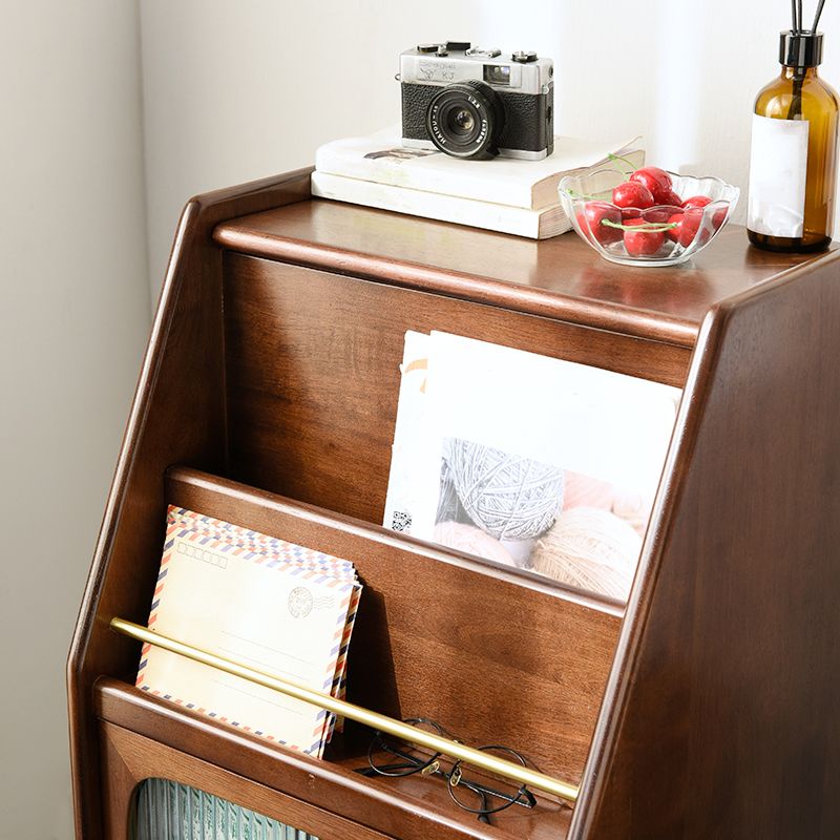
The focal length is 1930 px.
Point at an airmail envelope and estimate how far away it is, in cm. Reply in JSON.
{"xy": [246, 633], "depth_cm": 145.4}
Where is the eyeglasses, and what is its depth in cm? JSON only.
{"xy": [455, 776], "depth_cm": 137.0}
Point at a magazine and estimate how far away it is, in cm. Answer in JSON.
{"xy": [527, 458], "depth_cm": 139.7}
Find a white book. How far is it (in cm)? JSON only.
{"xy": [469, 173], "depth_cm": 148.1}
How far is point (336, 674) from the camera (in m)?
1.41
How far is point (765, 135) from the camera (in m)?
1.38
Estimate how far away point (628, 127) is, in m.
1.64
